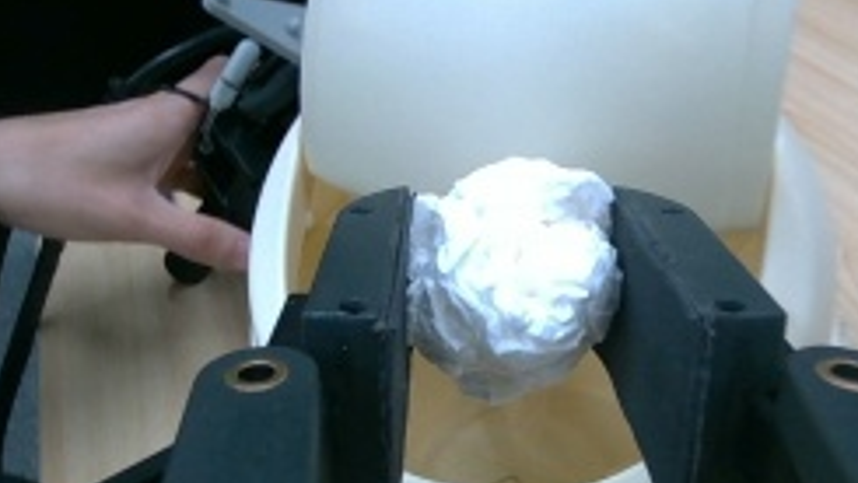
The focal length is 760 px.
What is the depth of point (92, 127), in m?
0.301
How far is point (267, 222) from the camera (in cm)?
16.6
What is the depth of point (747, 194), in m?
0.133
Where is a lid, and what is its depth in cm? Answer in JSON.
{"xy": [548, 12], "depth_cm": 12.4}
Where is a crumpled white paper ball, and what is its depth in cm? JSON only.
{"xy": [513, 274], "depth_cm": 8.9}
